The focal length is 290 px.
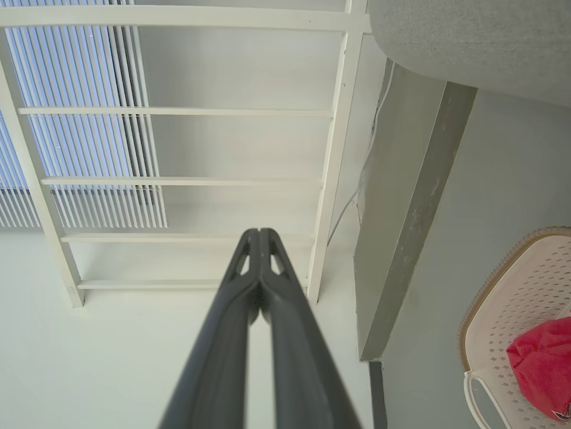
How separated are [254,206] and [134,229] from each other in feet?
1.489

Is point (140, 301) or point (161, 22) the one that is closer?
point (161, 22)

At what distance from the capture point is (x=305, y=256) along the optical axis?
111.5 centimetres

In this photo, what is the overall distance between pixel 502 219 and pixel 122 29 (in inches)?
38.14

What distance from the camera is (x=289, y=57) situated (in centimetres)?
92.5

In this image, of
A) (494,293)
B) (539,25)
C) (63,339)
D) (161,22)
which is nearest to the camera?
(539,25)

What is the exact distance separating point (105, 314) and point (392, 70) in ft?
3.938

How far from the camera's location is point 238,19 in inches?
25.58

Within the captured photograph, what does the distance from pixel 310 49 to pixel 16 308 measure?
134.0 centimetres

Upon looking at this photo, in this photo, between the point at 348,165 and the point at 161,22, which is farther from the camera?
the point at 348,165

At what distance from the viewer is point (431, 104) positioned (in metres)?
0.681

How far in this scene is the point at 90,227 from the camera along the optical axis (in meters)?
0.930

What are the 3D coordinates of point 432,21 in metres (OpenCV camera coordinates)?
(0.126, -0.167, 0.259)

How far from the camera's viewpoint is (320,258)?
3.280 feet

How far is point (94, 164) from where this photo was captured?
2.730 ft

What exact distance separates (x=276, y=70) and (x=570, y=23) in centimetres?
88.7

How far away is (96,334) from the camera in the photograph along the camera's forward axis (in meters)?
0.928

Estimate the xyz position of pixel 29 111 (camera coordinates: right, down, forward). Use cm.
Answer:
(-67.9, -27.6, 68.3)

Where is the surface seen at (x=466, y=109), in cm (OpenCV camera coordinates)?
(38.7, -22.4, 66.0)

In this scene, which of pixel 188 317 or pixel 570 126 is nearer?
pixel 570 126

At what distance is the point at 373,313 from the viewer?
97.0cm

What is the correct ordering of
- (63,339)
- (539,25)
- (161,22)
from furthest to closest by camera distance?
(63,339)
(161,22)
(539,25)

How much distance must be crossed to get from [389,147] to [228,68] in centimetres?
55.6
